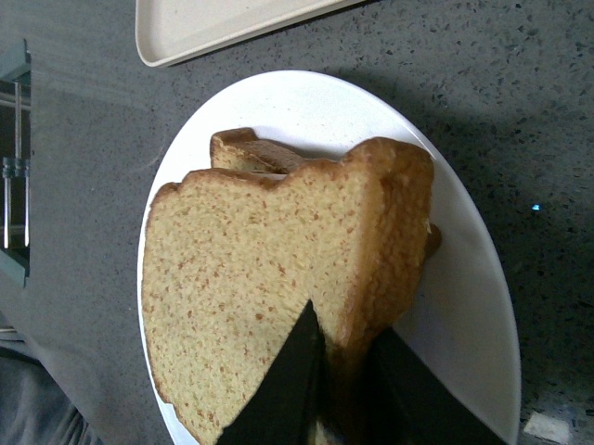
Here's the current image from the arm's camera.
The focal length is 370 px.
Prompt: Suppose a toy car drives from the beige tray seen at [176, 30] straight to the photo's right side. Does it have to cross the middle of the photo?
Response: yes

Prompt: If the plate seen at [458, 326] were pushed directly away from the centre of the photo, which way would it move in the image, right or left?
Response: right

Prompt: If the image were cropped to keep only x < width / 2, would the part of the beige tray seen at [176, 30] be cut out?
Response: no

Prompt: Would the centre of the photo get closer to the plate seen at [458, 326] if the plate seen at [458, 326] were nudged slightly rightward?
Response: no

